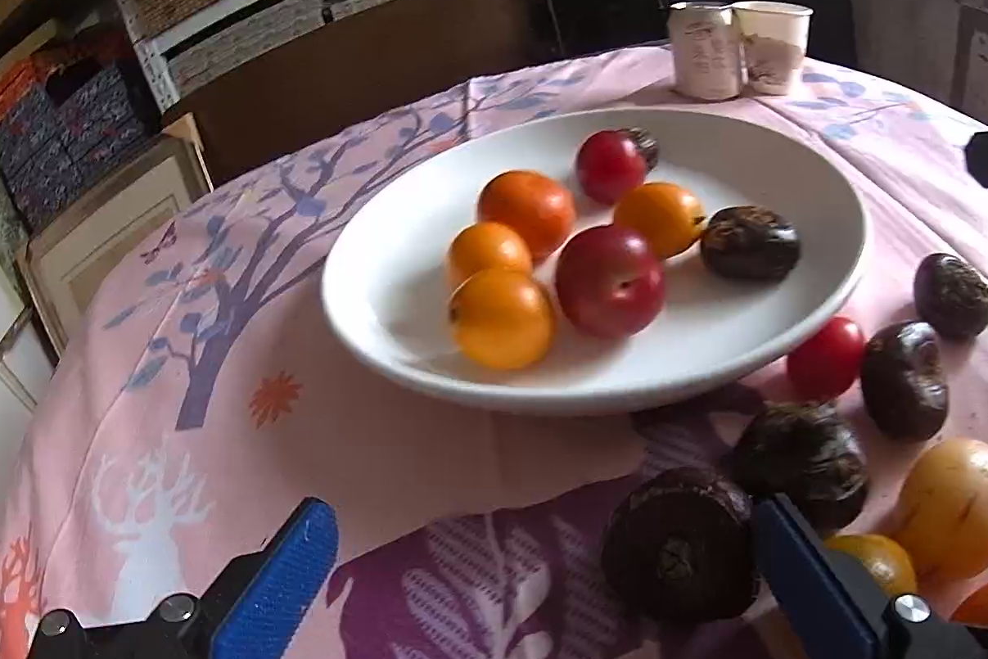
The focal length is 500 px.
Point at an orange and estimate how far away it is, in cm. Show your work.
Location: (500, 313)
Endpoints: (448, 318), (555, 318)
Size in the image = 555 − 448 = 107 px
Real size ≈ 3.5 cm
Depth = focal length × real size ÷ size in the image = 500 × 3.5 ÷ 107 = 16.4 cm
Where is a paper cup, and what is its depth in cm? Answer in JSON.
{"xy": [773, 29], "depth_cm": 32.8}
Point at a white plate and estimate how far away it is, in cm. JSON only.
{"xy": [382, 280], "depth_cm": 23.8}
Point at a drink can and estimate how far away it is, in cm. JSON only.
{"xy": [705, 36], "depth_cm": 34.5}
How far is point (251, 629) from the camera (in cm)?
6.7
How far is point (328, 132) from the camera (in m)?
0.987
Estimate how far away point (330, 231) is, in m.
0.331
